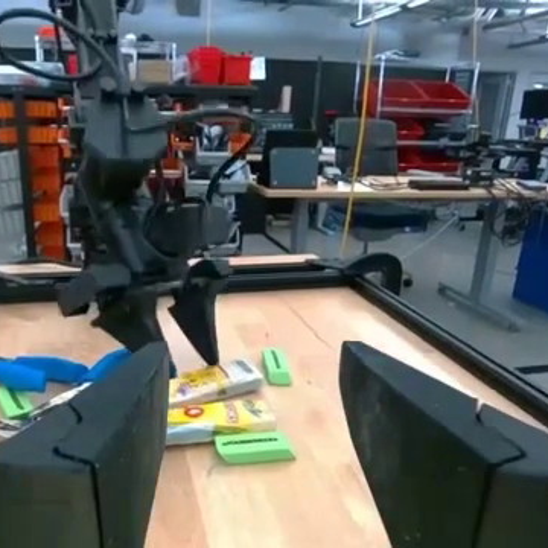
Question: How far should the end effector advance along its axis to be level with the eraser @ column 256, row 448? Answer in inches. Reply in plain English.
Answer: For the fingertips to be even with the eraser @ column 256, row 448, the arm must advance 7.8 inches.

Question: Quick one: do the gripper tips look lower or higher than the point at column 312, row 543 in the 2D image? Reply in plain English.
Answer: The gripper tips are higher in the 2D image.

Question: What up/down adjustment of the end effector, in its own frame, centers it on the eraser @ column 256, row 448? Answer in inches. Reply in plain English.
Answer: The gripper's vertical error to the eraser @ column 256, row 448, expressed in its own frame, is 7.3 inches down.

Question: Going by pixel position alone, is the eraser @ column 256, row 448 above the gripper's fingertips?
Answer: No.

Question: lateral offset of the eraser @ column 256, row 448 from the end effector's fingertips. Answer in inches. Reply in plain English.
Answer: Measured left/right from the fingertips, the eraser @ column 256, row 448 sits 1.0 inches right.

